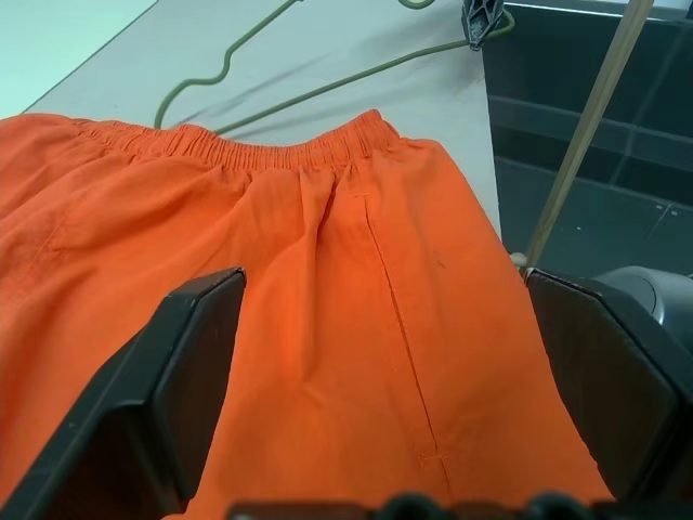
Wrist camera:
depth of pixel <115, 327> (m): 0.192
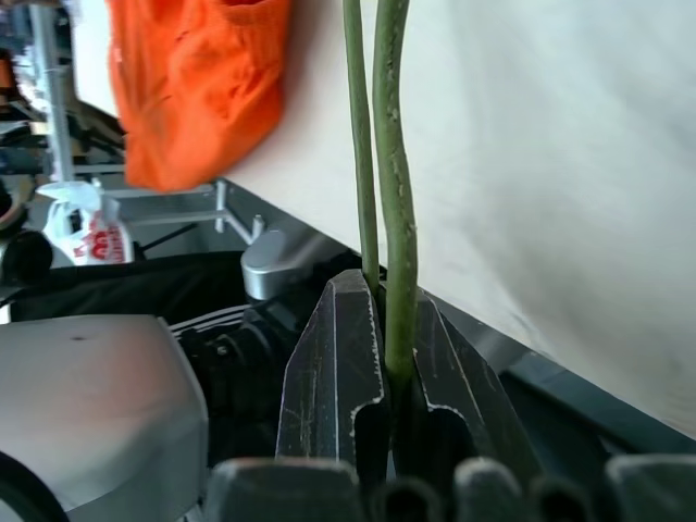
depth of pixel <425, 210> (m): 0.147
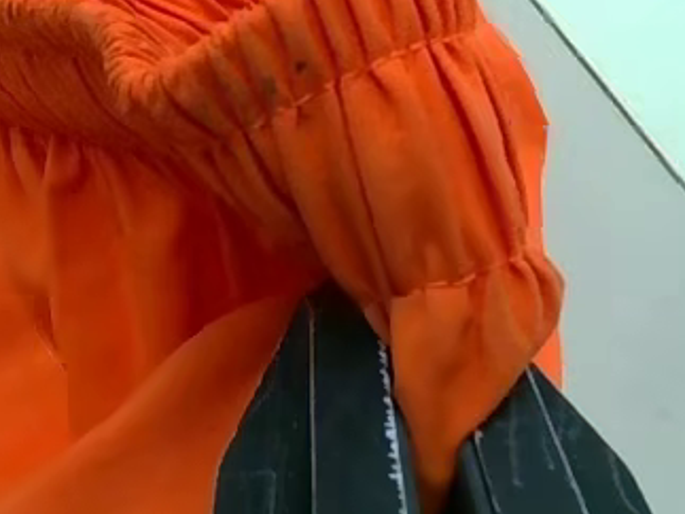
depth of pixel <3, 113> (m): 0.115
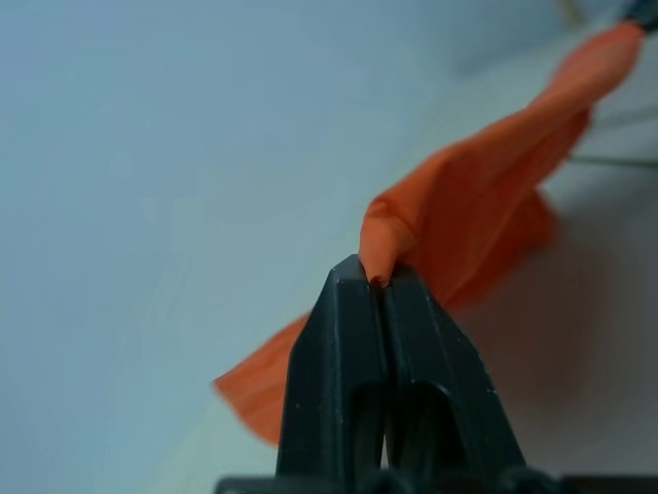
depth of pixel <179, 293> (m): 0.591
